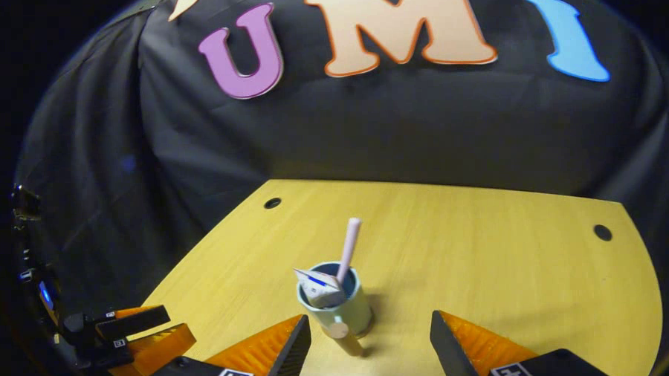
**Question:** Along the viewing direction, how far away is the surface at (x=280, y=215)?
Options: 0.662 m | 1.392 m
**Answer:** 0.662 m

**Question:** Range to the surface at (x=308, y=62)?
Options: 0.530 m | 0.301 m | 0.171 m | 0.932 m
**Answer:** 0.530 m

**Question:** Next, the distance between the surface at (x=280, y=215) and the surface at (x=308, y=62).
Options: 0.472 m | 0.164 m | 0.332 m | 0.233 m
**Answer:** 0.472 m

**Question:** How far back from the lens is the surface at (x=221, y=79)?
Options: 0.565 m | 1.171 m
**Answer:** 0.565 m

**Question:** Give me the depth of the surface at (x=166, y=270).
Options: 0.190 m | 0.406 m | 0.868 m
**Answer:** 0.868 m

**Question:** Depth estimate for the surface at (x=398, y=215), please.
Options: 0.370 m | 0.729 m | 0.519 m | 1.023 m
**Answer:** 0.519 m

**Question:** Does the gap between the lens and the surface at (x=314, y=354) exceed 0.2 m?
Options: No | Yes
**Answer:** Yes

